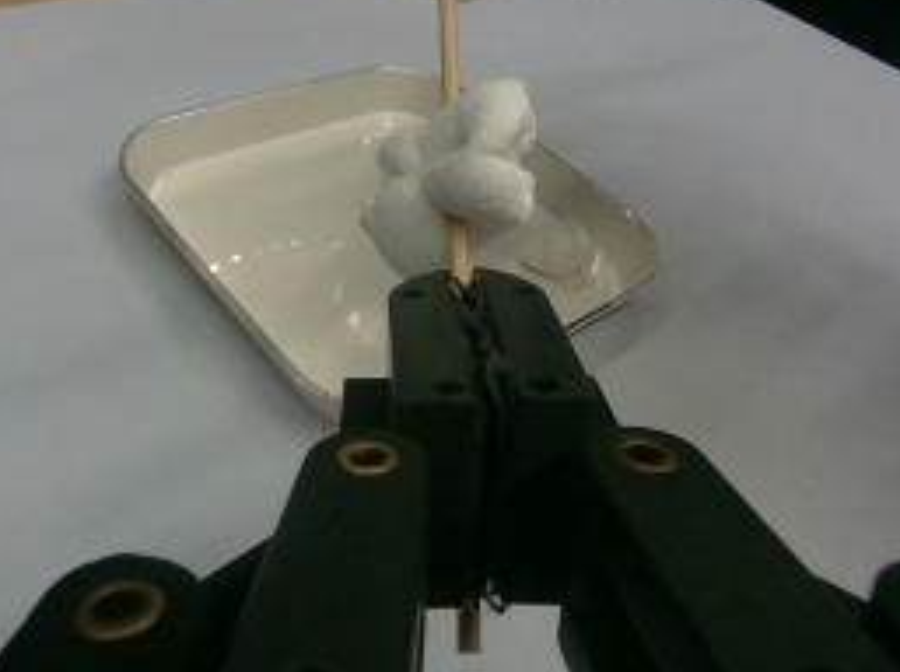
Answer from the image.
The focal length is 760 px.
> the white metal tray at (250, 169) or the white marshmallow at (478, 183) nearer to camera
It looks like the white marshmallow is nearer.
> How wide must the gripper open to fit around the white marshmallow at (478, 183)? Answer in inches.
Probably around 0.4 inches.
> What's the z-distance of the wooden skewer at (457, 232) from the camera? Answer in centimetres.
Depth: 12.2 centimetres.
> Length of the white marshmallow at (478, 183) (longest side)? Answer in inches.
Around 0.7 inches, longest side.
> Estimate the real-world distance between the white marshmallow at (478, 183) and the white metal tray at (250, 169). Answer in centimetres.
18.8 centimetres or so.
